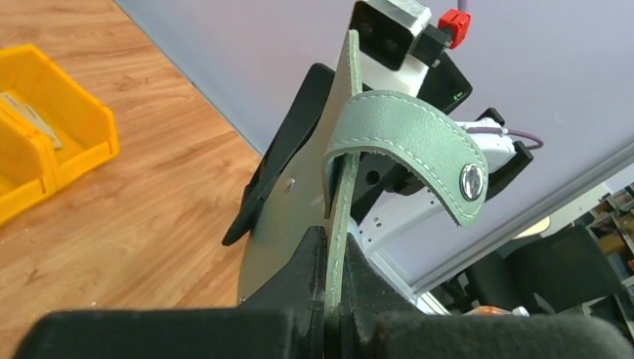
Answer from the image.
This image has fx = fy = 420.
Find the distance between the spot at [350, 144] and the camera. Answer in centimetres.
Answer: 12
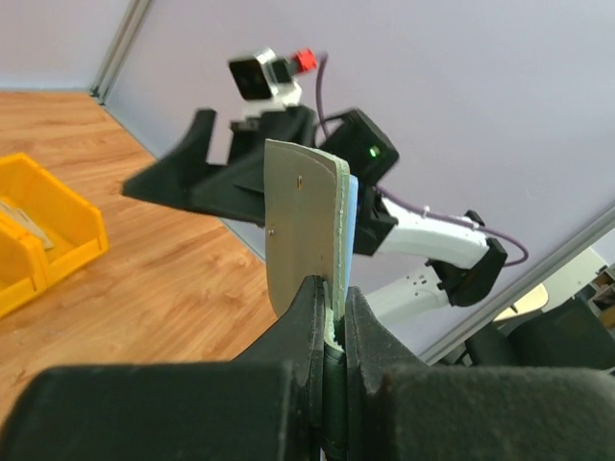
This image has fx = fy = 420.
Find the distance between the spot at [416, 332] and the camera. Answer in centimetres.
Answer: 96
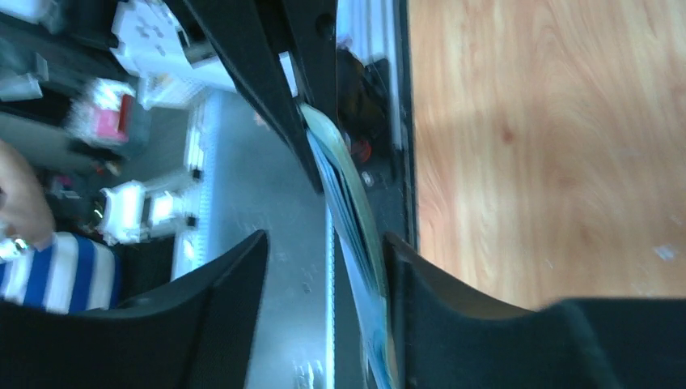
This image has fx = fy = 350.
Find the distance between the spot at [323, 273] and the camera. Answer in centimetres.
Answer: 51
